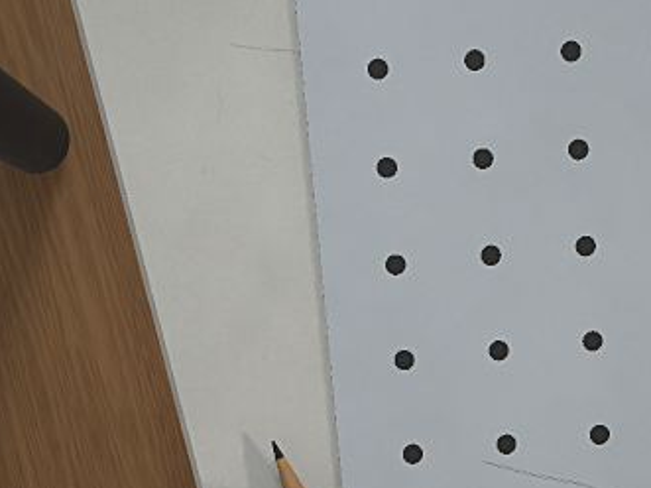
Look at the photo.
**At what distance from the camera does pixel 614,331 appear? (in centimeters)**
17.5cm.

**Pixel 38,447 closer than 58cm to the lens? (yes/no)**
No.

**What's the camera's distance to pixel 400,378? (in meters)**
0.171m.

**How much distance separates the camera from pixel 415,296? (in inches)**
6.8in.

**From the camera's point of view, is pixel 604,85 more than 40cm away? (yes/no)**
No.

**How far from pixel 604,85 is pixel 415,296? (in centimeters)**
7.7cm.

